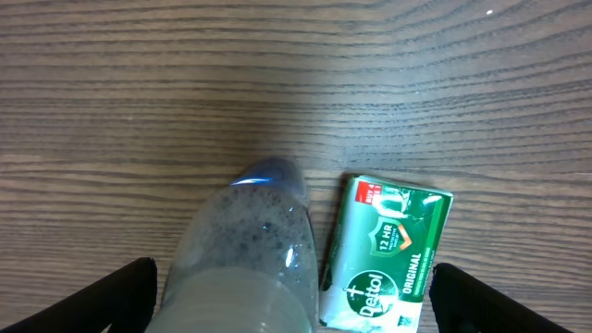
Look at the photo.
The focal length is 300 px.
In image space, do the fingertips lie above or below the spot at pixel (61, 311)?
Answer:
above
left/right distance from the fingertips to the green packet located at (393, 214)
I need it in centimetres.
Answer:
5.2 centimeters right
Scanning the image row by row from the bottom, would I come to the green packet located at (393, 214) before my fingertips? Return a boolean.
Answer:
false
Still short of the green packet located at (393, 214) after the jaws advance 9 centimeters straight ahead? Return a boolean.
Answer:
false
